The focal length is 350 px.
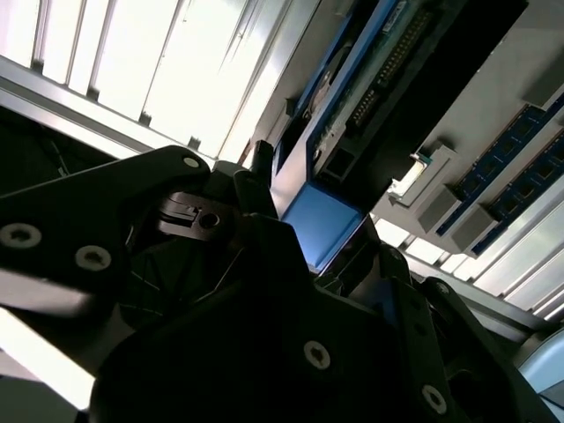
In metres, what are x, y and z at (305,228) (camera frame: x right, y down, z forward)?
(0.008, 0.006, 0.114)

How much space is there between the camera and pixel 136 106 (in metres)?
0.254

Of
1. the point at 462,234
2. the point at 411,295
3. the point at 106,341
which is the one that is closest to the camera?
the point at 106,341

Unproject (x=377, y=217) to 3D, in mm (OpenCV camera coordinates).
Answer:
(82, 6, 294)

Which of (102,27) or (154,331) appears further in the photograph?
(102,27)

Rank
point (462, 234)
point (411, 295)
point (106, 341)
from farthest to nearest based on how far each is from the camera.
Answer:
point (462, 234) > point (411, 295) > point (106, 341)

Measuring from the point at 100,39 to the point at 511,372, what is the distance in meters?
0.279

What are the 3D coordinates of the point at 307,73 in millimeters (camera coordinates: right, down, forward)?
(18, -92, 234)

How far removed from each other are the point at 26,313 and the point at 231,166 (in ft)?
0.266

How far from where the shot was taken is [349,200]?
111mm

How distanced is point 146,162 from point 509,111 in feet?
0.818

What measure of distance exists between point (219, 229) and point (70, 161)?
1277 mm

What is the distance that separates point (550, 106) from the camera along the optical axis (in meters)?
0.216

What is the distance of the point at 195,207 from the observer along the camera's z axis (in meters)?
0.106

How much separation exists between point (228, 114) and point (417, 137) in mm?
180

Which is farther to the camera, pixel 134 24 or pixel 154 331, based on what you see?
pixel 134 24

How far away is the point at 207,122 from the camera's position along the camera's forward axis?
25.9 cm

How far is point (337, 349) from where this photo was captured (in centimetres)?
6.8

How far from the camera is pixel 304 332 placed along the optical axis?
6.8cm

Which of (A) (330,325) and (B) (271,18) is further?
(B) (271,18)

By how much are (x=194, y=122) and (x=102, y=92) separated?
0.068m

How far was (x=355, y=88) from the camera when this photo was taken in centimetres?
11.2

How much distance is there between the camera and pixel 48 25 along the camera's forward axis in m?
0.229
